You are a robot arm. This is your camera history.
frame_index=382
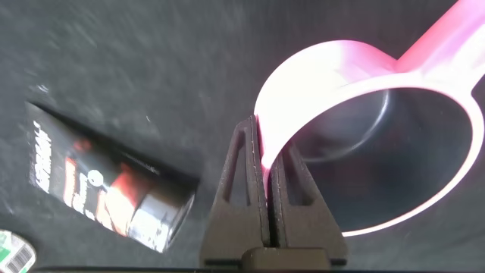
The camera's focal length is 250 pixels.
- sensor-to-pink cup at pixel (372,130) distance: 4.9in.
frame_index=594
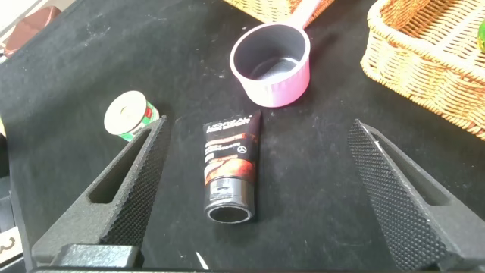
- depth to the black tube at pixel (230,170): 9.3in.
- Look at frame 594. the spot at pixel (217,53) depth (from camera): 14.6in.
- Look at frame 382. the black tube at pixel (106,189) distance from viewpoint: 6.3in.
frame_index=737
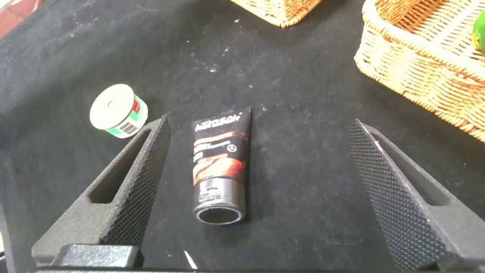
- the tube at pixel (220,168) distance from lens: 9.0in.
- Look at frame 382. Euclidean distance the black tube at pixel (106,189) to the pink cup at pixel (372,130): 6.4in.
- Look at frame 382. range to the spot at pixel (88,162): 6.4in.
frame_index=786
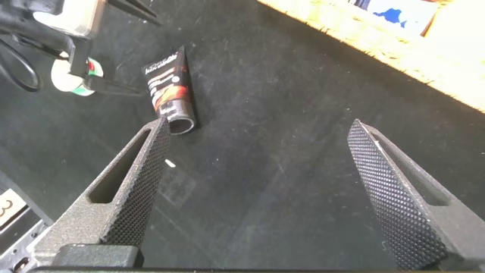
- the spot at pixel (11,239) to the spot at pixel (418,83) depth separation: 5.7in.
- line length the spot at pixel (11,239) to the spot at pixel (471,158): 28.0in.
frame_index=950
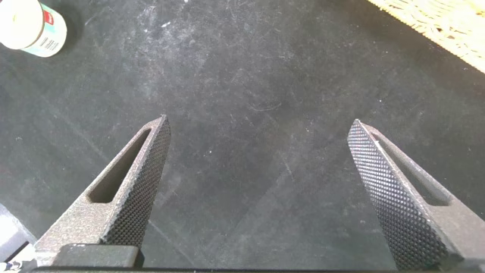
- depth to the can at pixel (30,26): 11.0in.
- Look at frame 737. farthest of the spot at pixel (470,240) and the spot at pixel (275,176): The spot at pixel (275,176).
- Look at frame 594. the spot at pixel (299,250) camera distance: 8.9in.
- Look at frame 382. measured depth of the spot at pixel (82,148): 6.5in.
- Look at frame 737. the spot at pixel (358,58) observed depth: 10.7in.
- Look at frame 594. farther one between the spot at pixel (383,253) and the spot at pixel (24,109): The spot at pixel (24,109).
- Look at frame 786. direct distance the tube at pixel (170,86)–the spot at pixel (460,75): 12.9in.
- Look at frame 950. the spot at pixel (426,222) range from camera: 2.8in.
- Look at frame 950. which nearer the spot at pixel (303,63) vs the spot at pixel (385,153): The spot at pixel (385,153).
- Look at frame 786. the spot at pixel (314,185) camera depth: 12.2in.
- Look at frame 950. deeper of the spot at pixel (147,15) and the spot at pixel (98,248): The spot at pixel (147,15).
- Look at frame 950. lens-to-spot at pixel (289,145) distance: 10.2in.
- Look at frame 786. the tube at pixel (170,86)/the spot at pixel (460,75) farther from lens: The tube at pixel (170,86).
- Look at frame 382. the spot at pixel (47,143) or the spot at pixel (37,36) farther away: The spot at pixel (47,143).
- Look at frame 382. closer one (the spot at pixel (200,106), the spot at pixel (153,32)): The spot at pixel (153,32).
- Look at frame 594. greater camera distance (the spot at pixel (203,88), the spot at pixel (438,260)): The spot at pixel (203,88).
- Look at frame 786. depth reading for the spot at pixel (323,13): 11.5in.
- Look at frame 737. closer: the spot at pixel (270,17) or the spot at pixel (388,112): The spot at pixel (388,112).
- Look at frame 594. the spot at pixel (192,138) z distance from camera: 12.6in.
